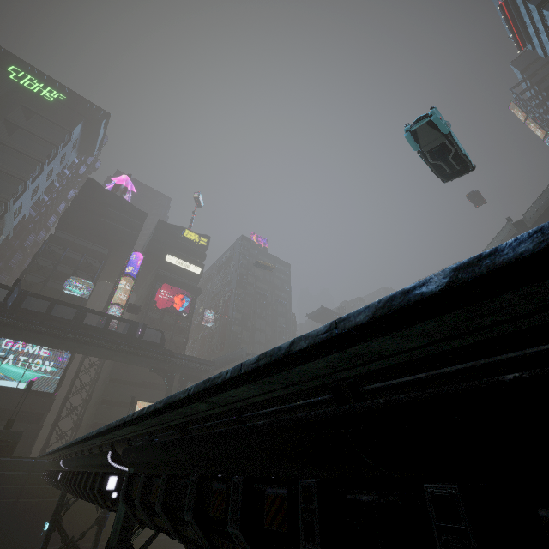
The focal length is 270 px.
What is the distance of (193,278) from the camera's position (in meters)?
58.6

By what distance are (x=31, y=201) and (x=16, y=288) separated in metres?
39.8

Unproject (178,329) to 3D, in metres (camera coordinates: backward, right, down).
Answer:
(-48.69, -16.96, 9.81)

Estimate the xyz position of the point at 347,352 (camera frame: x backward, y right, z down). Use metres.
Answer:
(-2.39, 0.64, 0.68)

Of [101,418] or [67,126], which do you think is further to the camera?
[67,126]

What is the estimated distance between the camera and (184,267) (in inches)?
2240

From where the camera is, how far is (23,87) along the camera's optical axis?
58.2 metres

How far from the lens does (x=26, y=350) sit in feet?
117

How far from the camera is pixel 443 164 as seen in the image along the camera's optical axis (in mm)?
14445

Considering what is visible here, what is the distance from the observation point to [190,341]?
237 ft

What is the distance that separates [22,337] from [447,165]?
42954 millimetres

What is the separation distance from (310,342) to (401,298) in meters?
0.77

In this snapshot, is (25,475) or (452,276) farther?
(25,475)

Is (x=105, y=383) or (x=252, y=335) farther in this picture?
(x=252, y=335)

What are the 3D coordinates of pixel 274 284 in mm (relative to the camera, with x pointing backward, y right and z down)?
(-73125, -114, 2628)

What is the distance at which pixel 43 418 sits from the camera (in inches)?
1454

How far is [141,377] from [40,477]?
18.4m

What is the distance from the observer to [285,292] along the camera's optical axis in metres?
75.2

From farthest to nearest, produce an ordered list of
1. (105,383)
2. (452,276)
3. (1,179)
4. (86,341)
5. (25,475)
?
(1,179) → (105,383) → (86,341) → (25,475) → (452,276)

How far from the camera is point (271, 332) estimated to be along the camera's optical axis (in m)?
64.8

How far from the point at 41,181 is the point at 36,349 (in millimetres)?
39095

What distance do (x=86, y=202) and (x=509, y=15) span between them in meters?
70.7

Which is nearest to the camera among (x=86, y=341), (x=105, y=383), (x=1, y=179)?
(x=86, y=341)
